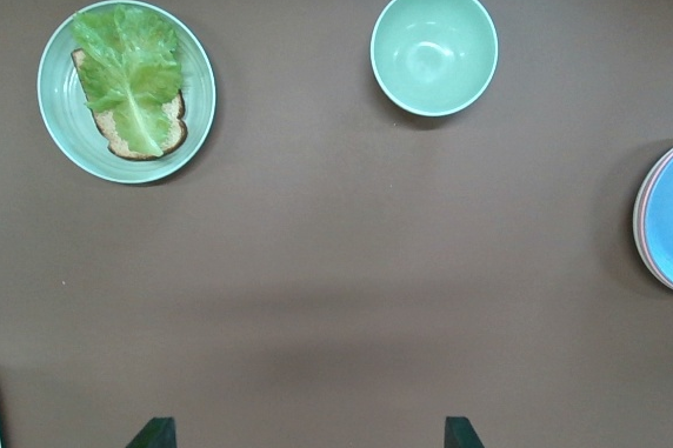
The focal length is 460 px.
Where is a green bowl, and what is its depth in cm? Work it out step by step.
Position in the image: (434, 44)
Edges: (371, 49), (497, 49)
Size in the image = 497 - 371 = 126 px
Real size: about 13.3 cm
Distance from the camera = focal length * real size / size in the image = 460 * 13.3 / 126 = 48.6 cm
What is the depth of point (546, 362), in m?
0.573
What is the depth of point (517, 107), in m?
0.535
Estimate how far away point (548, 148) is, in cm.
54.1
